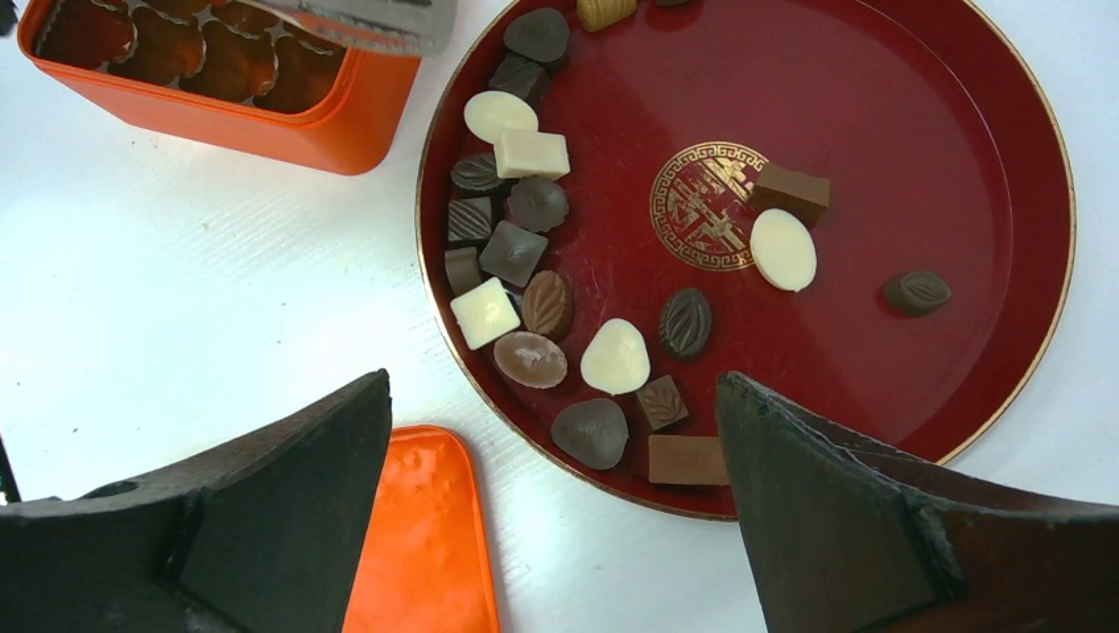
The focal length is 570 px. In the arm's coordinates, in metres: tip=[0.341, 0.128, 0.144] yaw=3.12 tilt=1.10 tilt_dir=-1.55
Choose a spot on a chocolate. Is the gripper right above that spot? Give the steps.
Chocolate: pixel (589, 427)
Where the gripper would land: (572, 407)
Offset right in the picture ≈ 0.008 m
Offset up in the picture ≈ -0.010 m
Picture right, in the arm's axes = (cos(yaw), sin(yaw)) = (cos(3.12), sin(3.12)) = (-1.000, 0.022)
Picture up, in the arm's axes = (-sin(yaw), cos(yaw)) = (-0.022, -1.000)
Move = offset right × picture right + offset up × picture up = 0.008 × (-1.000, 0.022) + (-0.010) × (-0.022, -1.000) = (-0.008, 0.010) m
Target = tip + move = (0.341, 0.128) + (-0.008, 0.010) = (0.333, 0.138) m
Distance to move = √((-0.008)² + 0.010²) = 0.013 m
Lined up (within 0.02 m)? 0.013 < 0.02, so yes
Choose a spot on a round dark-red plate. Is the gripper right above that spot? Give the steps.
Round dark-red plate: pixel (875, 92)
Where the gripper would land: (572, 407)
Offset right in the picture ≈ 0.158 m
Offset up in the picture ≈ 0.161 m
Picture right, in the arm's axes = (cos(yaw), sin(yaw)) = (cos(3.12), sin(3.12)) = (-1.000, 0.022)
Picture up, in the arm's axes = (-sin(yaw), cos(yaw)) = (-0.022, -1.000)
Move = offset right × picture right + offset up × picture up = 0.158 × (-1.000, 0.022) + 0.161 × (-0.022, -1.000) = (-0.162, -0.158) m
Target = tip + move = (0.341, 0.128) + (-0.162, -0.158) = (0.179, -0.030) m
Distance to move = √((-0.162)² + (-0.158)²) = 0.226 m
Lined up (within 0.02 m)? 0.226 ≥ 0.02, so no
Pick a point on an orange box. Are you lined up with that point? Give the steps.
Orange box: pixel (335, 137)
Where the gripper would land: (572, 407)
Offset right in the picture ≈ -0.116 m
Offset up in the picture ≈ 0.132 m
Picture right, in the arm's axes = (cos(yaw), sin(yaw)) = (cos(3.12), sin(3.12)) = (-1.000, 0.022)
Picture up, in the arm's axes = (-sin(yaw), cos(yaw)) = (-0.022, -1.000)
Move = offset right × picture right + offset up × picture up = -0.116 × (-1.000, 0.022) + 0.132 × (-0.022, -1.000) = (0.113, -0.135) m
Target = tip + move = (0.341, 0.128) + (0.113, -0.135) = (0.454, -0.007) m
Distance to move = √(0.113² + (-0.135)²) = 0.176 m
Lined up (within 0.02 m)? 0.176 ≥ 0.02, so no
